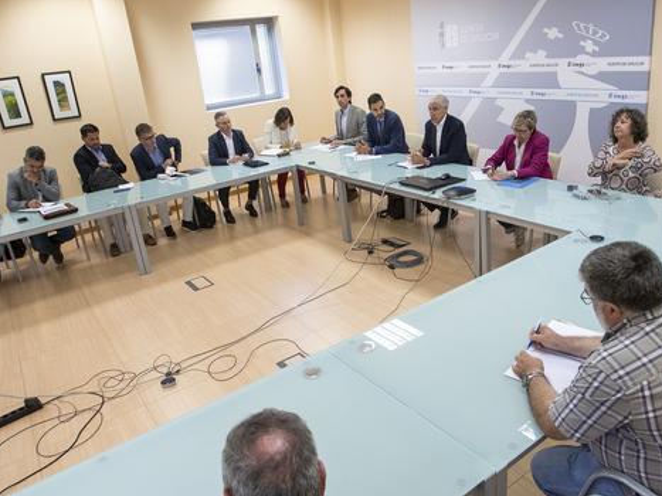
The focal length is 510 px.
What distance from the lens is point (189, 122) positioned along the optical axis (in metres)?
6.75

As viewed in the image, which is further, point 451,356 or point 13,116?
point 13,116

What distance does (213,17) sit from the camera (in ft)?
21.8

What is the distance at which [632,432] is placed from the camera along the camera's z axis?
1.30 m

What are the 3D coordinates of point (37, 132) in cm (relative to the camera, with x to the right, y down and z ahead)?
(-335, -132, 578)

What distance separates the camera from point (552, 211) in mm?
3117

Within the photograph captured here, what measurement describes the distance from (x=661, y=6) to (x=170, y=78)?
5.32 meters

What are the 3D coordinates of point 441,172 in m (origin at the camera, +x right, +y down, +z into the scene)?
(0.94, -0.64, 4.28)

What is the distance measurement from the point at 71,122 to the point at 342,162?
3.33m

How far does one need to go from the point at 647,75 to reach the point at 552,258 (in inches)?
115

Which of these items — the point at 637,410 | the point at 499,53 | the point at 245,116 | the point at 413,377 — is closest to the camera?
the point at 637,410

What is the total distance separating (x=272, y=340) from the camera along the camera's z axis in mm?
3484

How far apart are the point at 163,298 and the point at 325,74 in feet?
15.8

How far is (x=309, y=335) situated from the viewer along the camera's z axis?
11.5 ft

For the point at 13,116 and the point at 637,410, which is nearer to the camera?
the point at 637,410

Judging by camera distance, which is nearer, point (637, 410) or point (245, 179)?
point (637, 410)

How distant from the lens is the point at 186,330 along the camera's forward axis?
375cm

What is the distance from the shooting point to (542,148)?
13.0ft

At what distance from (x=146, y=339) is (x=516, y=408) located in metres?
2.89

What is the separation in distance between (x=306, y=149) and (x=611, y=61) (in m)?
3.24

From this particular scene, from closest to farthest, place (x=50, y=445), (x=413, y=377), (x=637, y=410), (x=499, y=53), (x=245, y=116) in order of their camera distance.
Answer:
(x=637, y=410) < (x=413, y=377) < (x=50, y=445) < (x=499, y=53) < (x=245, y=116)

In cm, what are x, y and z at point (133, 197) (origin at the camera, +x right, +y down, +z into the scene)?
(-182, -46, 467)

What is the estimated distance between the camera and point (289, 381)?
5.64 feet
